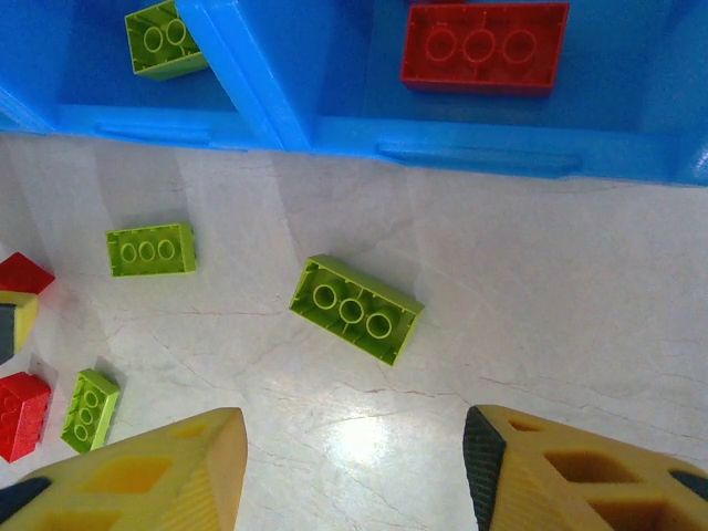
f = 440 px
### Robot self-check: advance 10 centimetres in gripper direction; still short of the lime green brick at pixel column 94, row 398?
Yes

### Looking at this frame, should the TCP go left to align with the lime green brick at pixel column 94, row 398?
Yes

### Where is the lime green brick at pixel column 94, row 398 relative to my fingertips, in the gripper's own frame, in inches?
7.6 inches left, 6.2 inches down and 7.0 inches forward

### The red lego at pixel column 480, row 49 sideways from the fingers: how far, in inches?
2.1 inches right

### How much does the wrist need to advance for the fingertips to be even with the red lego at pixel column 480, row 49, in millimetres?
Approximately 138 millimetres

